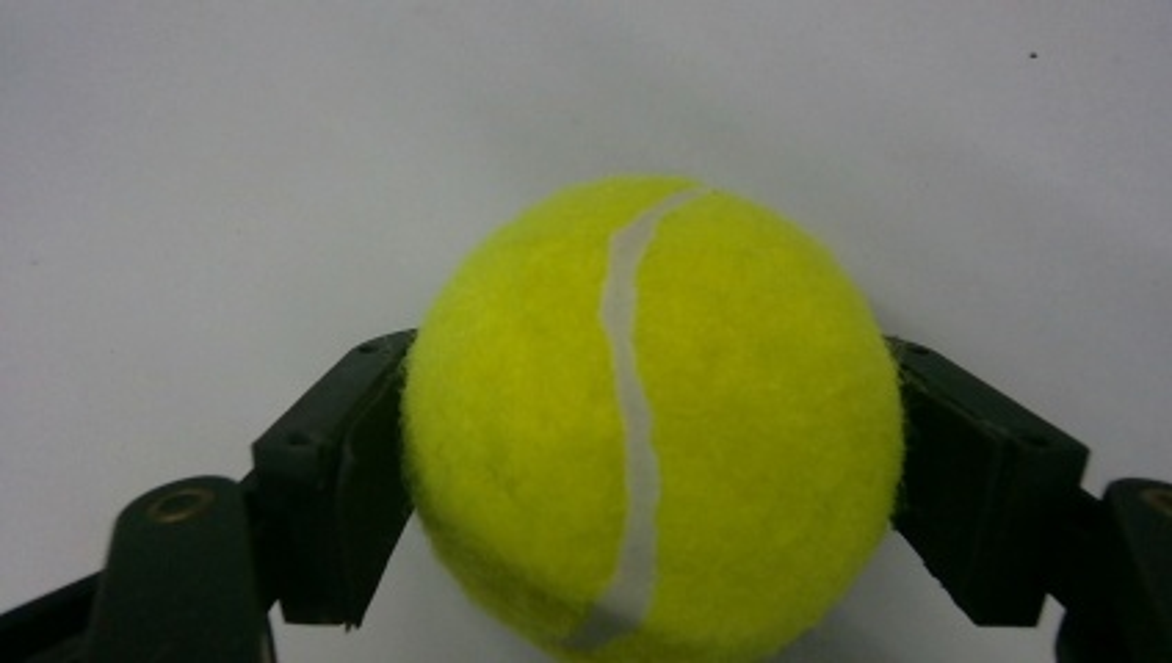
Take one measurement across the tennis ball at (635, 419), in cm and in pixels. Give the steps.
Actual size ≈ 5.9 cm
Endpoints: (404, 419), (899, 419)
Apparent size = 899 - 404 = 495 px
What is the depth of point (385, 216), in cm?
13.5
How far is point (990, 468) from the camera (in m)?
0.07
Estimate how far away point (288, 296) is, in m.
0.13
